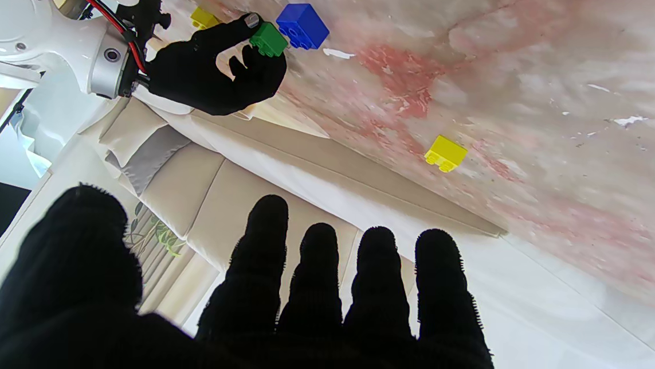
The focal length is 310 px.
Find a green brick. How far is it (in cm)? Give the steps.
Location: (269, 41)
Endpoints: (258, 30), (281, 53)
Apparent size = sqrt((281 - 258)^2 + (53 - 30)^2) = 33 px
True size: about 3.3 cm
Depth = focal length * true size / apparent size = 310 * 3.3 / 33 = 31.0 cm
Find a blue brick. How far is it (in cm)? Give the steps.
Location: (299, 22)
Endpoints: (286, 6), (318, 46)
Apparent size = sqrt((318 - 286)^2 + (46 - 6)^2) = 51 px
True size: about 4.2 cm
Depth = focal length * true size / apparent size = 310 * 4.2 / 51 = 25.5 cm
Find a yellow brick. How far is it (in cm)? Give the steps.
Location: (447, 154)
Endpoints: (431, 147), (460, 164)
Apparent size = sqrt((460 - 431)^2 + (164 - 147)^2) = 34 px
True size: about 3.3 cm
Depth = focal length * true size / apparent size = 310 * 3.3 / 34 = 30.1 cm
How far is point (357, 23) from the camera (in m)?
0.232
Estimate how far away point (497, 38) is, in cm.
16.8
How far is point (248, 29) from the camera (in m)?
0.295
